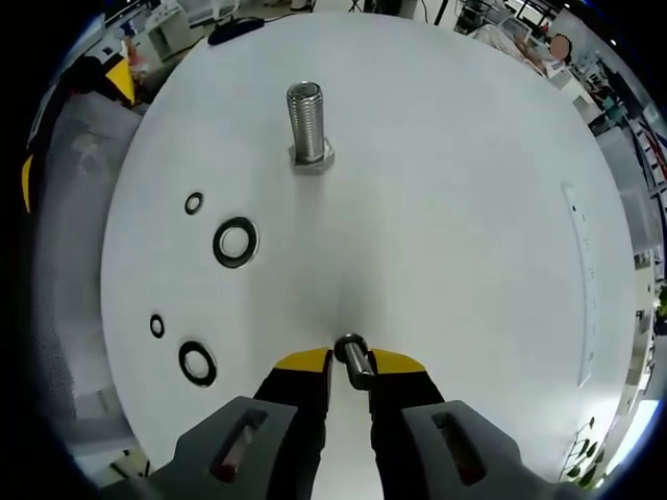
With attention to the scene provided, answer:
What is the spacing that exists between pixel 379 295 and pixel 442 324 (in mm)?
48

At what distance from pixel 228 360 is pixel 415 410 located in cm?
11.9

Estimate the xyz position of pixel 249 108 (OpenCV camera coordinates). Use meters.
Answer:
(-0.086, -0.137, 0.162)

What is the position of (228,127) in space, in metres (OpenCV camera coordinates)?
(-0.101, -0.114, 0.156)

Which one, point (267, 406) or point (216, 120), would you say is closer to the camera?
point (267, 406)

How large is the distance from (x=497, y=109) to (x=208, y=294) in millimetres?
363

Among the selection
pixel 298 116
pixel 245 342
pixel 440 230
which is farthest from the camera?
pixel 440 230

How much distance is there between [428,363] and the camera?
4.94 inches

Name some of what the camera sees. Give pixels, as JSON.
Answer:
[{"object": "small bolt", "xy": [354, 361]}]

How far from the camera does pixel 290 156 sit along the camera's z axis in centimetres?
15.0

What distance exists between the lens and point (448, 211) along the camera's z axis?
0.147 meters

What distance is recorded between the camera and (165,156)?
0.150 meters

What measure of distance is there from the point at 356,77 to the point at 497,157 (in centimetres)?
16.5

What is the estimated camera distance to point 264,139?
0.505 feet

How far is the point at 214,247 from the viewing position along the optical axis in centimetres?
13.5

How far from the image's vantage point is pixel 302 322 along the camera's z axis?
0.128 meters

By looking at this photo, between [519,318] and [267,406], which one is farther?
[519,318]

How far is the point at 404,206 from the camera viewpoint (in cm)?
14.6
